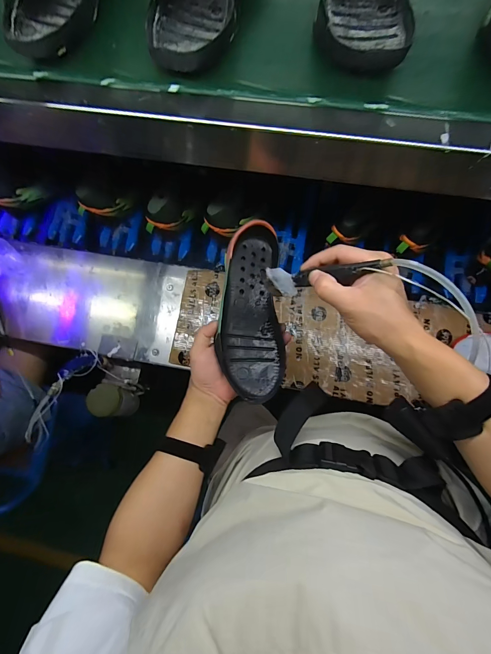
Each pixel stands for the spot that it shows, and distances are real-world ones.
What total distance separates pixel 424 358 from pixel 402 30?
0.342 metres

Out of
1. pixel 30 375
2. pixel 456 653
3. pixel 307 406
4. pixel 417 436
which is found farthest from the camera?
pixel 30 375

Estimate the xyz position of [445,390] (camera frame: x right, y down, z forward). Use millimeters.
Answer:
(188, 60, 299)

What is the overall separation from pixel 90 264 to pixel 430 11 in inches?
27.87

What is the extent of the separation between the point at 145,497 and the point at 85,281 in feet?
1.703

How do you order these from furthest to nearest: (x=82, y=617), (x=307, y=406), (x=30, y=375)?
(x=30, y=375)
(x=307, y=406)
(x=82, y=617)

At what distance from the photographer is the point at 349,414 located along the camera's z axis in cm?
45.2

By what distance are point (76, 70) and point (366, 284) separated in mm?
415

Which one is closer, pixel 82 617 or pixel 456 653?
pixel 456 653

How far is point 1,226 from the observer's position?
0.770 metres

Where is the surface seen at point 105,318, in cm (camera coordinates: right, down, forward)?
(-31.5, -2.0, 71.6)

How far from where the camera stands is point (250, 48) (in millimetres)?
367

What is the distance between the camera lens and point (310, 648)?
154mm

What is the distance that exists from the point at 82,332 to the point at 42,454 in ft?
1.248

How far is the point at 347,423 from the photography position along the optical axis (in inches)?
16.96

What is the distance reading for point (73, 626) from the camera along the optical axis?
25.6cm

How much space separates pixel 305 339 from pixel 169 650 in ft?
1.826

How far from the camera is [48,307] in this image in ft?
2.370

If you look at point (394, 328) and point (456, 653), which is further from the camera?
point (394, 328)

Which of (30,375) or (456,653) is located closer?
(456,653)

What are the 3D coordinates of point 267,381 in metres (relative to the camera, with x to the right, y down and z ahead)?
(0.033, 0.079, 0.463)

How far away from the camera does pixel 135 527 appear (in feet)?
1.199

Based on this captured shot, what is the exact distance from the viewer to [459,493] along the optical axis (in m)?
0.361
